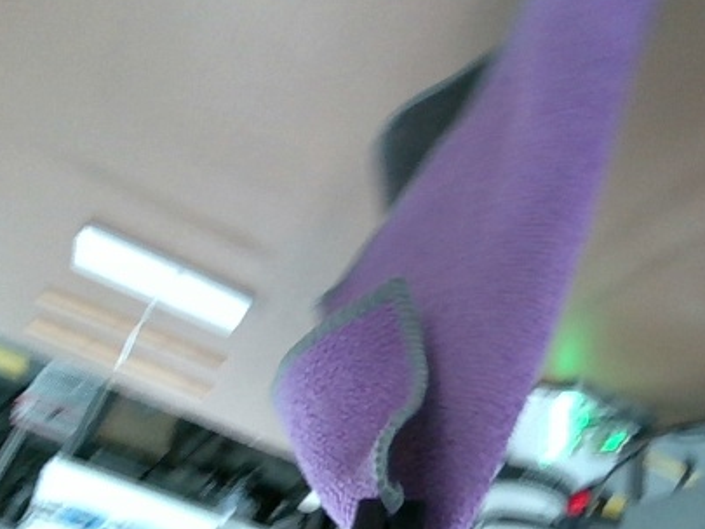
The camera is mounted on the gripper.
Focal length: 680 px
Judging by eye, the point at (272, 197) is 77.6cm from the camera.
Looking at the towel at (484, 319) and the point at (308, 207), what sits nearer the lens is the towel at (484, 319).
The point at (127, 68) is at a depth of 67.8cm.
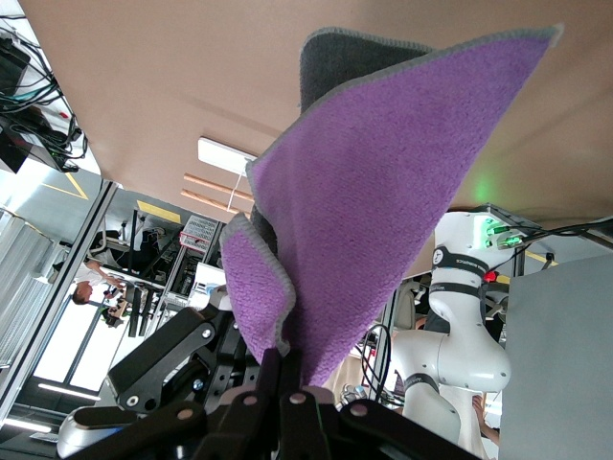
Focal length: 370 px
Judging by eye, the towel at (383, 192) is 16.7cm from the camera.
Looking at the point at (287, 153) and the point at (90, 58), what sits nearer the lens is the point at (287, 153).
The point at (298, 222) is at a depth of 17.2cm.
